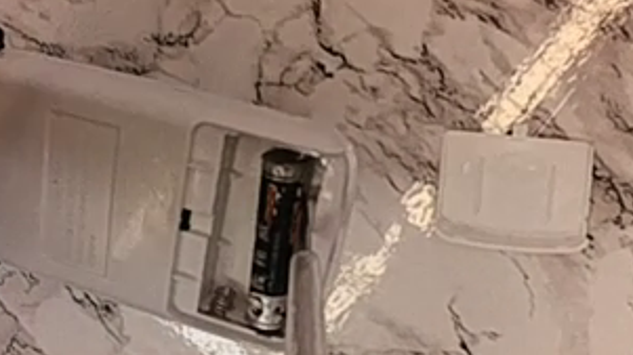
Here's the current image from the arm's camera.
Determine the physical width of the small white squarish battery cover @ (512, 192).

0.048 m

